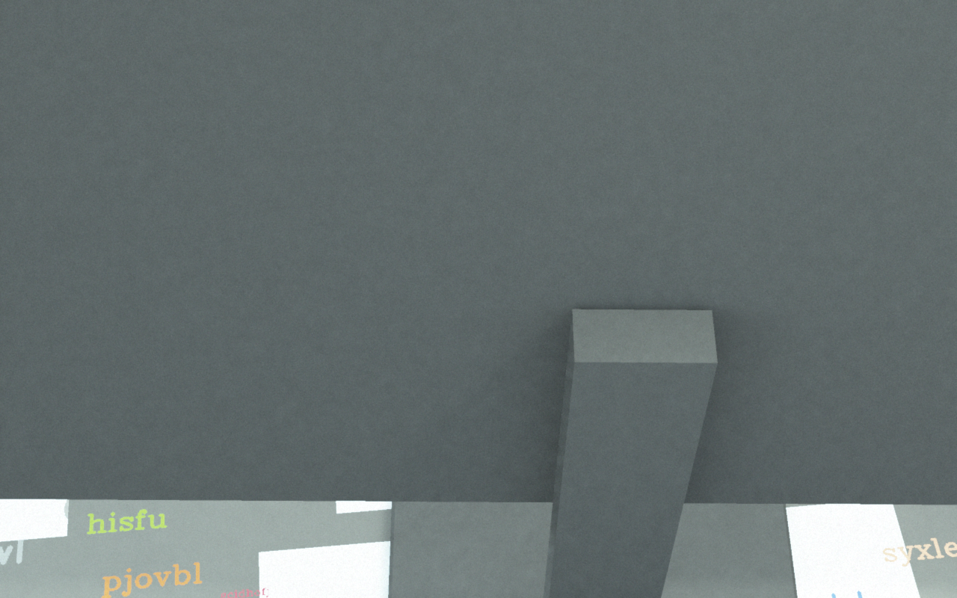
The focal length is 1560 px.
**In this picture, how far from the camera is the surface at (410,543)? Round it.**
Roughly 85 cm

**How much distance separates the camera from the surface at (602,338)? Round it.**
Roughly 60 cm

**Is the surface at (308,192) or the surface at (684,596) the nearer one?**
The surface at (308,192)

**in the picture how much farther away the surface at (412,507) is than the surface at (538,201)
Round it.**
Roughly 30 cm

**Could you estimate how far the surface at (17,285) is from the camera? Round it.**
Roughly 60 cm

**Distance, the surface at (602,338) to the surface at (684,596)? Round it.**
Roughly 28 cm

